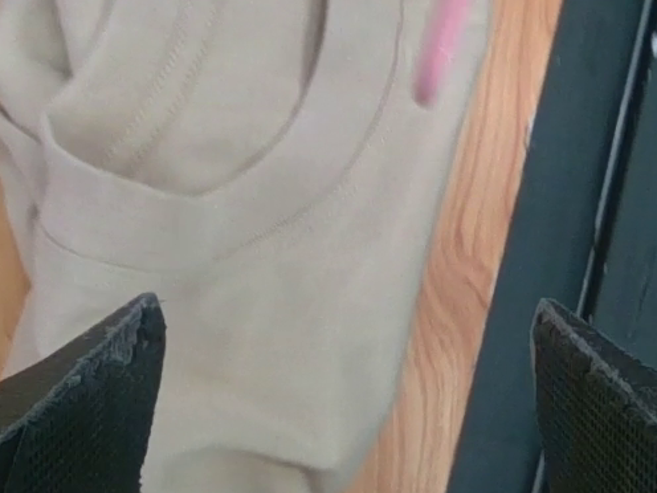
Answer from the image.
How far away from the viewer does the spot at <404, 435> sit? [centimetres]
32.8 cm.

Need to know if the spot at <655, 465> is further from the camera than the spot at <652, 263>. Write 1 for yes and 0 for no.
0

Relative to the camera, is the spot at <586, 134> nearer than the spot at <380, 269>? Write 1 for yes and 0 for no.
0

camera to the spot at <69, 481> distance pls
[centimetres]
10.2 cm.

